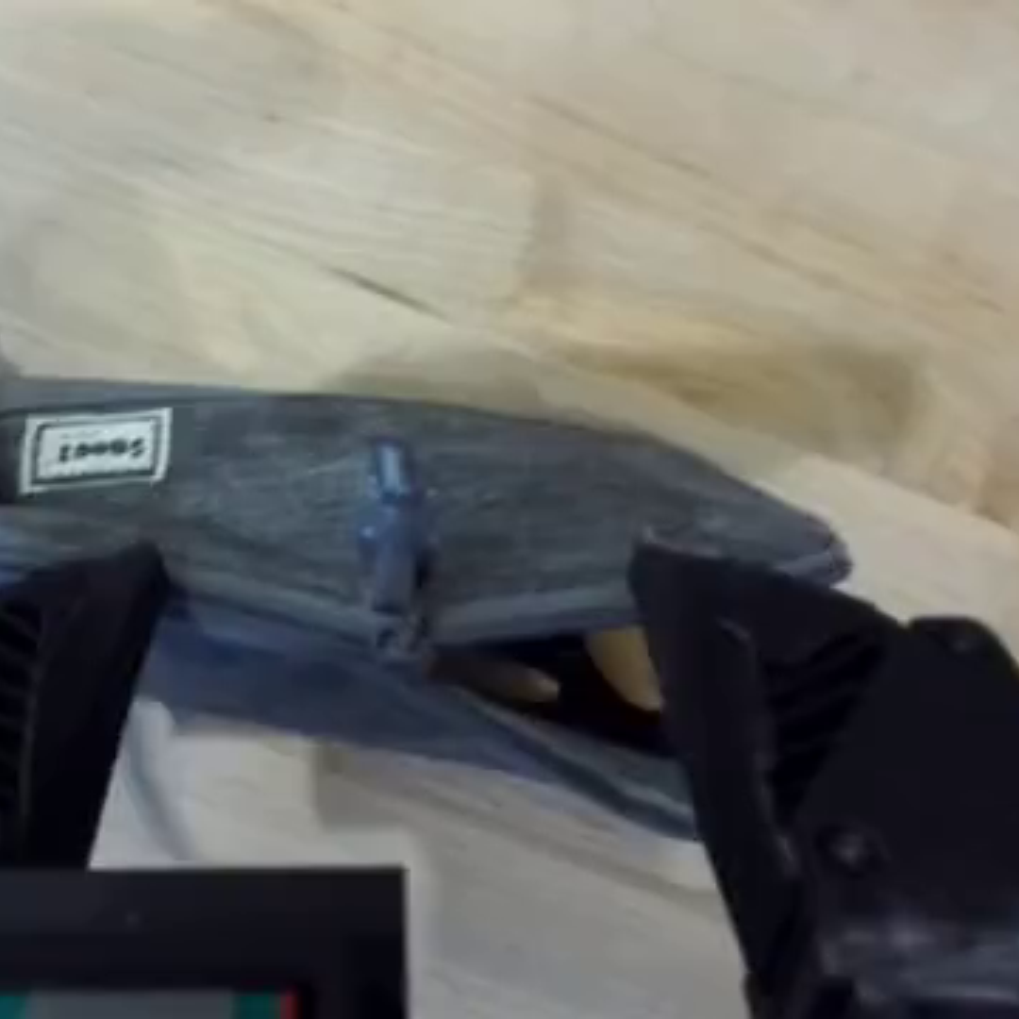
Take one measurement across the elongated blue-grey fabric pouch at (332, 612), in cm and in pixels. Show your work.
Real size ~ 8.4 cm
Endpoints: (304, 732), (383, 399)
Apparent size = sqrt((383 - 304)**2 + (732 - 399)**2) = 342 px
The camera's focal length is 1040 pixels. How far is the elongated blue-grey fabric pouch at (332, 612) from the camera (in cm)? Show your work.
Depth = focal length * real size / apparent size = 1040 * 8.4 / 342 = 25.5 cm
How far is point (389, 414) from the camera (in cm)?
26.1
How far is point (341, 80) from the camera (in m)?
0.29
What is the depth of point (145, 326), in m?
0.30
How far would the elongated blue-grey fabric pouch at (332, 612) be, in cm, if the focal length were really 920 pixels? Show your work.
Depth = focal length * real size / apparent size = 920 * 8.4 / 342 = 22.6 cm
